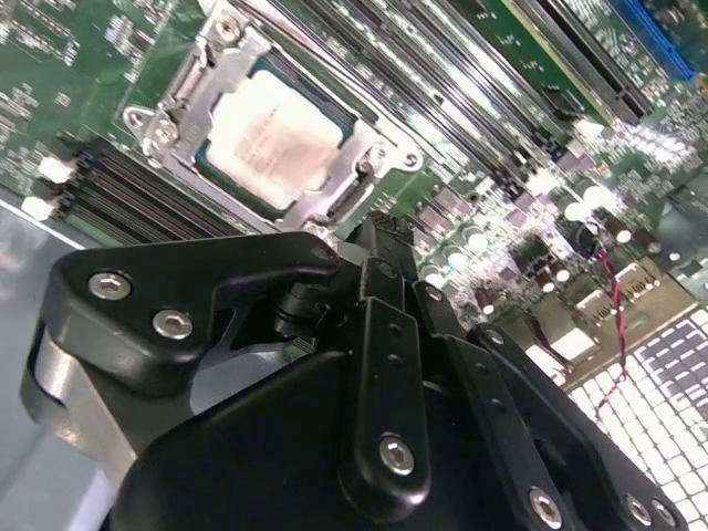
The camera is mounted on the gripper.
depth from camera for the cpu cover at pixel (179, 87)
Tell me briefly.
Maybe 6.3 inches.
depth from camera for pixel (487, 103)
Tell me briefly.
Maybe 6.4 inches.
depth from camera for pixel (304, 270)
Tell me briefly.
Maybe 4.0 inches.
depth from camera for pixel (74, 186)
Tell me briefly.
Maybe 6.8 inches.
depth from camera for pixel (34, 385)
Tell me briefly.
Maybe 2.9 inches.
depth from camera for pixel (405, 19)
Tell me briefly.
Maybe 5.9 inches.
